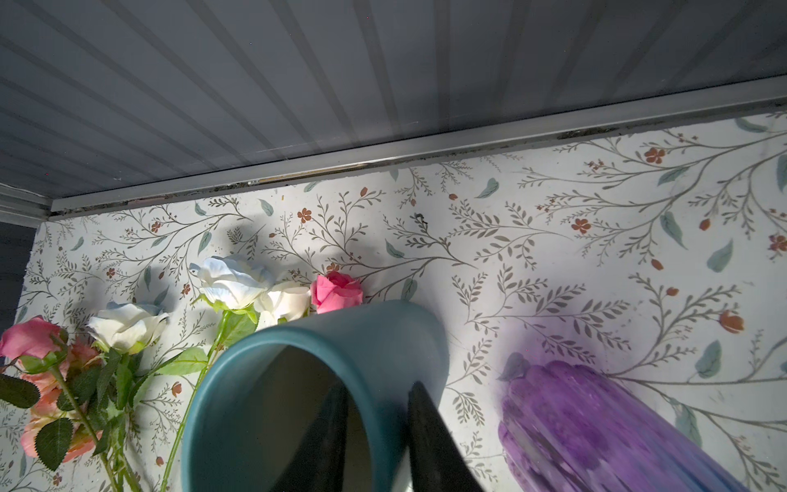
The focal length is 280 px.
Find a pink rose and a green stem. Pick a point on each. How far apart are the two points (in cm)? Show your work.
Pink rose: pixel (337, 292), depth ≈ 26.4 cm
Green stem: pixel (53, 370), depth ≈ 32.0 cm
Offset across the image ≈ 35.2 cm
Depth offset = 32.0 - 26.4 = 5.6 cm
Straight-line distance = sqrt(offset across the image^2 + depth offset^2) = sqrt(35.2^2 + 5.6^2) = 35.6 cm
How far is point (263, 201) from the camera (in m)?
0.364
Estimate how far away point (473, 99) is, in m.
0.293
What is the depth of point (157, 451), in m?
0.328
